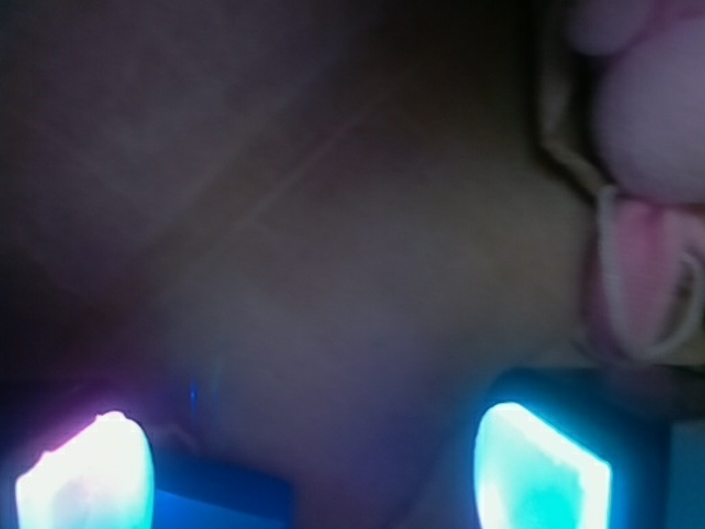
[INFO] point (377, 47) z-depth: 9 centimeters
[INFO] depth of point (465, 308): 10 centimeters
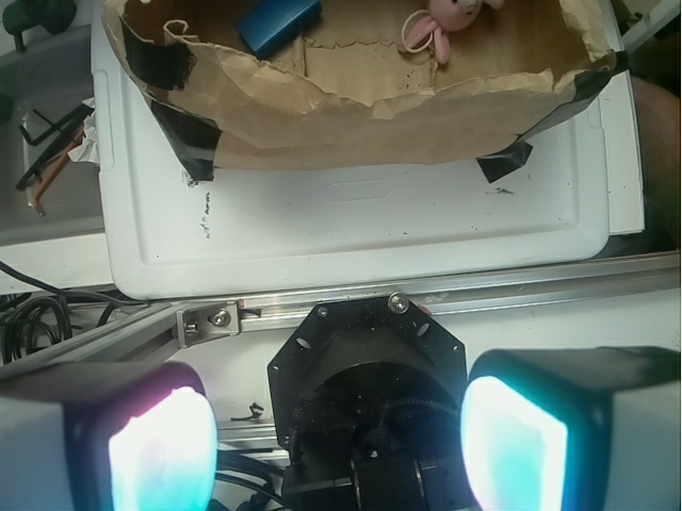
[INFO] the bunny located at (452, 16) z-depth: 24 centimeters
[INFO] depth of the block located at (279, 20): 26 centimeters
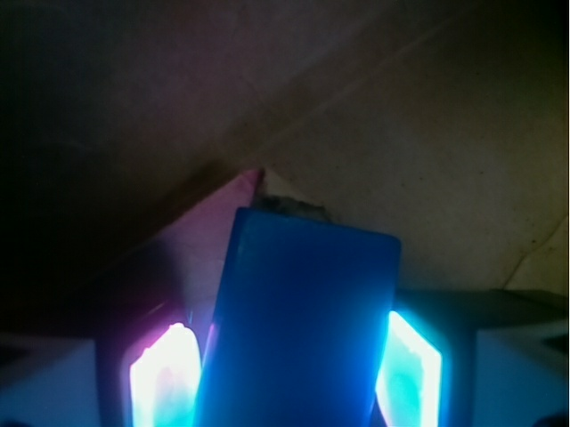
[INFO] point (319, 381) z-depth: 6 centimeters
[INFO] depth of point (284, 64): 8 centimeters
